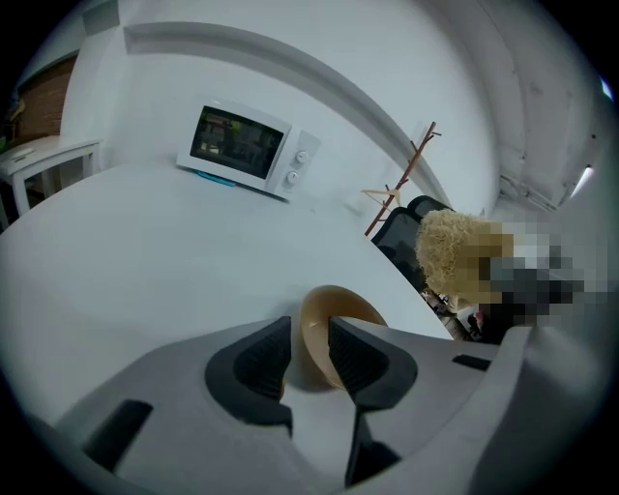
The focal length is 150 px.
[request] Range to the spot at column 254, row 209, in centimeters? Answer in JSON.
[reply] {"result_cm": 36.4}
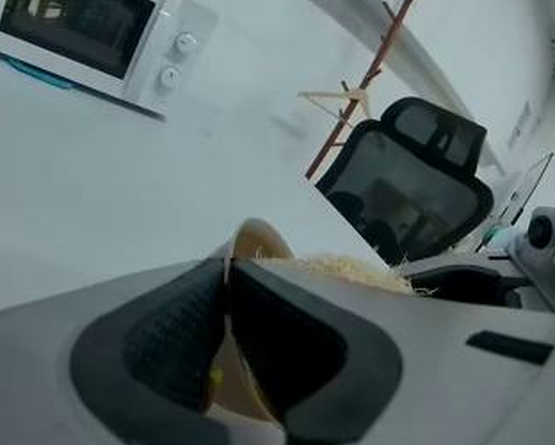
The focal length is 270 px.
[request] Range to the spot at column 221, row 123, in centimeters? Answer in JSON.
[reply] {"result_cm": 72.9}
